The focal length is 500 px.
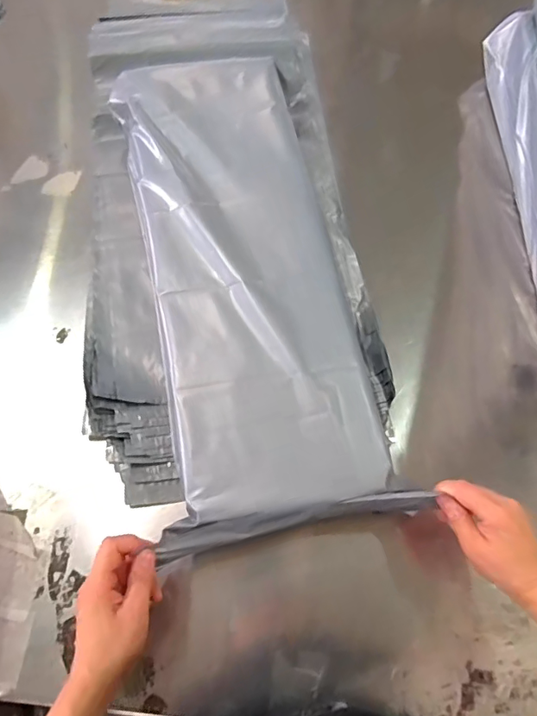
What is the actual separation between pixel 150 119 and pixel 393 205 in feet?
1.156

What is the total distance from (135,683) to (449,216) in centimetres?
100.7

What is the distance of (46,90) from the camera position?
2.958 ft

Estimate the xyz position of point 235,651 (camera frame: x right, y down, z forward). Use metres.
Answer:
(-0.035, 0.305, 0.518)

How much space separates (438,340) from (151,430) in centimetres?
65.8

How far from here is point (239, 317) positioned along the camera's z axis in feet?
1.769

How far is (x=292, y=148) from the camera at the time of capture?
2.119ft

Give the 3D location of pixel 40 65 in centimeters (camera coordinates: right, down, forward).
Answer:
(-41.3, -52.8, 90.2)

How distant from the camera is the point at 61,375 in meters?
0.633

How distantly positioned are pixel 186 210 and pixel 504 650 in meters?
0.604

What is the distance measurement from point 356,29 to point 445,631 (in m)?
0.967

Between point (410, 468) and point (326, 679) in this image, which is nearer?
point (326, 679)

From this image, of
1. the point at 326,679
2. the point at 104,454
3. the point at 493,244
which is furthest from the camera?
the point at 493,244

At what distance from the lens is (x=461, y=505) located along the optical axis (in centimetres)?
48.7

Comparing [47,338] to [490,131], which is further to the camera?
[490,131]

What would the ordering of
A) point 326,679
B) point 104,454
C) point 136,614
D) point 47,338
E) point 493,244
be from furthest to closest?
point 493,244 > point 47,338 > point 104,454 > point 326,679 > point 136,614

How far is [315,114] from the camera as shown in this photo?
826 millimetres

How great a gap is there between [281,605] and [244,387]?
9.56 inches

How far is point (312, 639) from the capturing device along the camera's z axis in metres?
0.534

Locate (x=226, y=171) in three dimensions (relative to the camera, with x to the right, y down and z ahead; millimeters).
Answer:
(-52, -231, 617)

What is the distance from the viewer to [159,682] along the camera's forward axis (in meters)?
0.511

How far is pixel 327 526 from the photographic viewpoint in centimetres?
57.9

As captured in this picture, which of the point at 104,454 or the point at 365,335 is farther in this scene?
the point at 365,335
